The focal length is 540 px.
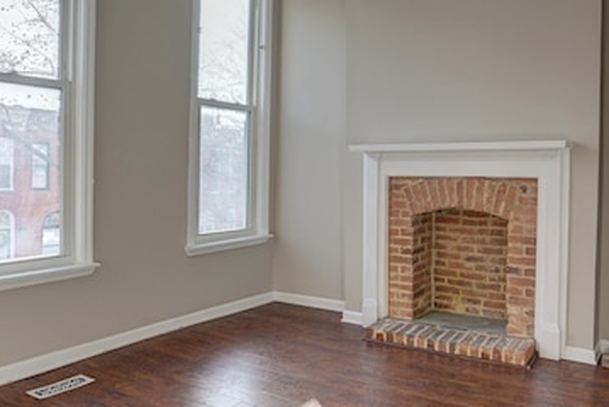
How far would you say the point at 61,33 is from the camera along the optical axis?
11.7 feet

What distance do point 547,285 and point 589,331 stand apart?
1.27 feet

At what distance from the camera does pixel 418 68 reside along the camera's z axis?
3.95 m

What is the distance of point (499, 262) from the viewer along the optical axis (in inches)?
159

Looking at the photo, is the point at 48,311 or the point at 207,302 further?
the point at 207,302

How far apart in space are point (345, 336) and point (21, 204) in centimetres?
226

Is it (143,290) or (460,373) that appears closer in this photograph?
(460,373)

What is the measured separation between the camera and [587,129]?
128 inches

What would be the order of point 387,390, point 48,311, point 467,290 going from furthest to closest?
point 467,290
point 48,311
point 387,390

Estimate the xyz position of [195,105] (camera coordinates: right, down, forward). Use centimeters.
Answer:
(-82, -77, 436)

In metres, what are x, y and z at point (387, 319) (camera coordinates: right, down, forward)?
(0.65, 0.88, 4.09)

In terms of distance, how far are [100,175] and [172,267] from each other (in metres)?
0.90

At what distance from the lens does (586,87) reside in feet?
10.6

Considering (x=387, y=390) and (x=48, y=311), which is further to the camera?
(x=48, y=311)

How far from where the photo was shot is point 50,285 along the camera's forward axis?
3564 millimetres

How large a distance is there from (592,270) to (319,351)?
1.89 m

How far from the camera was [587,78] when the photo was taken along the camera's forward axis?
3.23 m

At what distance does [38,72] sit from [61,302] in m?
1.41

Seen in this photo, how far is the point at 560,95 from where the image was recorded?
3335mm

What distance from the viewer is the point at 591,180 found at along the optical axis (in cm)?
323

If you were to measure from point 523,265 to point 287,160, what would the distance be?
2.38 meters

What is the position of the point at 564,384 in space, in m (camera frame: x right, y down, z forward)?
(1.51, 1.05, 2.98)

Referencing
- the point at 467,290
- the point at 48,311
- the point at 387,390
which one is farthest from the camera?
the point at 467,290
